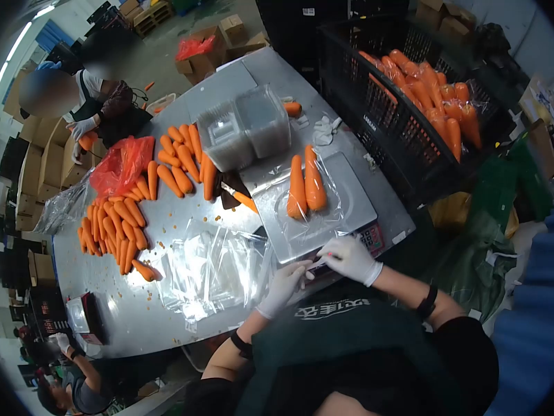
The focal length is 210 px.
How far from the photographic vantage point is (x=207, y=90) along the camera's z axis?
762 mm

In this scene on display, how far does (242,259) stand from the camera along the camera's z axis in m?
0.684

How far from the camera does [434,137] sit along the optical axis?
1.128 feet

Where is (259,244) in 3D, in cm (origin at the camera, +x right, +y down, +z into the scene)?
(-5.7, 11.9, 69.0)

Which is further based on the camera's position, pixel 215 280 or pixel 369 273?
pixel 215 280

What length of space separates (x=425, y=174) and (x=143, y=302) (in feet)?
3.748

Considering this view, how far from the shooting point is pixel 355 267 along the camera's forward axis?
16.34 inches

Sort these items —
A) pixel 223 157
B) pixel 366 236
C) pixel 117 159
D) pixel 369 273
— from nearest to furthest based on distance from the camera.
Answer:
1. pixel 369 273
2. pixel 366 236
3. pixel 223 157
4. pixel 117 159

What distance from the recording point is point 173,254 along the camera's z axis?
743mm

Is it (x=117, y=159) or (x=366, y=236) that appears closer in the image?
(x=366, y=236)

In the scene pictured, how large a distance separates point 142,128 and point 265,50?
2.563 feet

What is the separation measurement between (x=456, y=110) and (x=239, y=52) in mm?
1897

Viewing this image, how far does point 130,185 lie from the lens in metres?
0.816

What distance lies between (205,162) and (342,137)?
0.512 metres

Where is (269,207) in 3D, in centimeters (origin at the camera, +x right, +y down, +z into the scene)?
(-2.1, -0.2, 60.0)

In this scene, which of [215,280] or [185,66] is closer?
[215,280]

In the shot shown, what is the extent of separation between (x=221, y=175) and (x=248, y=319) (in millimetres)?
504

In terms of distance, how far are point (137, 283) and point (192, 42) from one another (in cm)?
209.1

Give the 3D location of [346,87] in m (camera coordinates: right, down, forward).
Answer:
(0.226, -0.397, 0.593)

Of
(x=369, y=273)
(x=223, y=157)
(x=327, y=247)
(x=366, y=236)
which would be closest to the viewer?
(x=369, y=273)

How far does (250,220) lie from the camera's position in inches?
28.36

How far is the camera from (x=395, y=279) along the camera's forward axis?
38.1cm

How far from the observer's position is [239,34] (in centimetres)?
194.5
